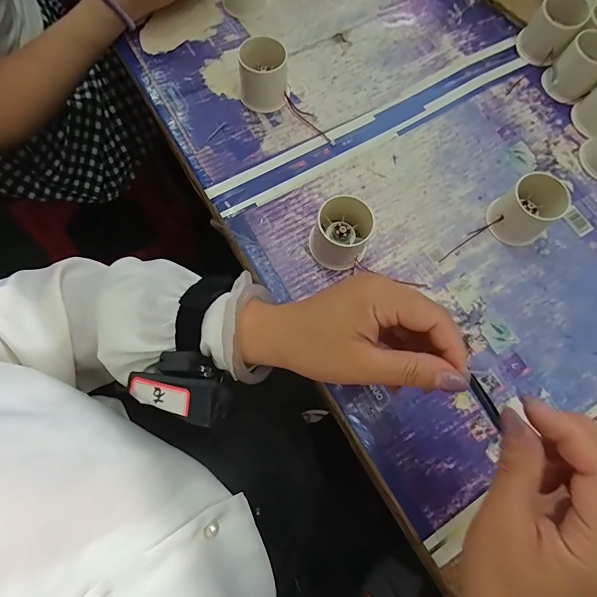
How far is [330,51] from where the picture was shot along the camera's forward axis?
0.454 m

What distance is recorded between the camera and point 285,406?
351mm

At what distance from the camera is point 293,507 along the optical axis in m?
0.333

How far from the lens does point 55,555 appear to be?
0.582 feet

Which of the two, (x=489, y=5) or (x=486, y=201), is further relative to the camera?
(x=489, y=5)

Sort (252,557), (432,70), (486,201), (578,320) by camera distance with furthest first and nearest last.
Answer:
1. (432,70)
2. (486,201)
3. (578,320)
4. (252,557)

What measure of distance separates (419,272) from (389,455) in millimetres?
174

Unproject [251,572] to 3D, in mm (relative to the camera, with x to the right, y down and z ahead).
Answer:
(-30, 176, 242)

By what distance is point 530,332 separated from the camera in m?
0.360

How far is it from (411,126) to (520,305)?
0.227m

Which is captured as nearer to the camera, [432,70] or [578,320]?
[578,320]

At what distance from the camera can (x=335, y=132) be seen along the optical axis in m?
0.419

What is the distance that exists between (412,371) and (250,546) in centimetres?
16.0

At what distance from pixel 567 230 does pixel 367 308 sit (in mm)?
307

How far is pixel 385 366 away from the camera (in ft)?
0.715

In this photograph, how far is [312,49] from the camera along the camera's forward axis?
45.7cm

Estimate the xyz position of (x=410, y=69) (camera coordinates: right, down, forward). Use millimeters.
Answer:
(134, -273, 448)

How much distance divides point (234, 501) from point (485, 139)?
1.432ft

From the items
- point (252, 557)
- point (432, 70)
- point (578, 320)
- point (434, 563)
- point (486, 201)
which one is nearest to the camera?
point (252, 557)

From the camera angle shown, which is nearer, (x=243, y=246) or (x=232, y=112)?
(x=243, y=246)

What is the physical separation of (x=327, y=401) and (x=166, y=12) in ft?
1.615

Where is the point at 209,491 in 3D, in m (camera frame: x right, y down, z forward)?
(-0.061, 0.131, 0.255)

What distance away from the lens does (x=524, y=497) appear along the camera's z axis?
0.184 metres
